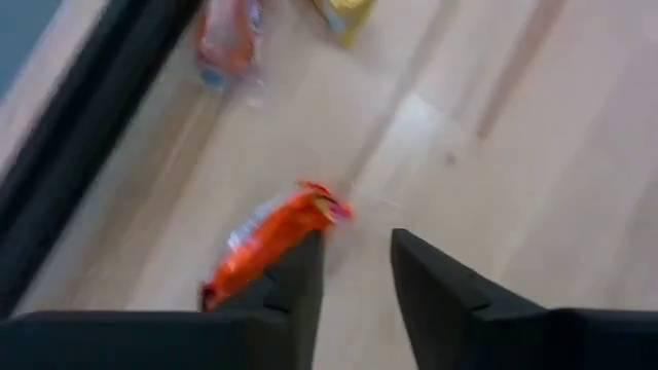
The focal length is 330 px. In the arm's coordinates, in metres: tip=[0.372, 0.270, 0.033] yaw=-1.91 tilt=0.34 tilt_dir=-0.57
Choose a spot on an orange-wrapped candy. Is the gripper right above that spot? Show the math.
Orange-wrapped candy: pixel (306, 212)
Going straight down, the gripper lands at: (346, 228)
Offset right in the image ≈ -0.018 m
Offset up in the image ≈ 0.008 m
Image right, in the arm's axes = (cos(yaw), sin(yaw)) = (cos(-1.91), sin(-1.91)) = (-0.333, -0.943)
Image up, in the arm's axes = (-sin(yaw), cos(yaw)) = (0.943, -0.333)
Move = offset right · image right + offset up · image up = -0.018 · (-0.333, -0.943) + 0.008 · (0.943, -0.333) = (0.014, 0.014) m
Goal = tip + move = (0.372, 0.270) + (0.014, 0.014) = (0.386, 0.284) m
Length of the move = √(0.014² + 0.014²) = 0.01980 m
Lined up (within 0.02 m)? 0.01980 < 0.02, so yes
